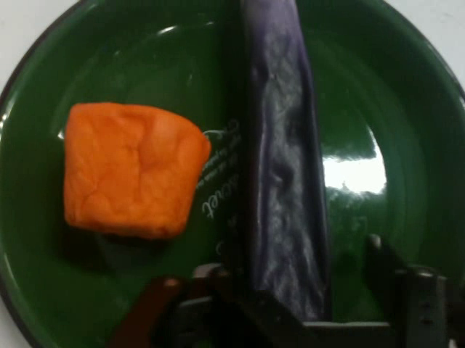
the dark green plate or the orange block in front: The orange block
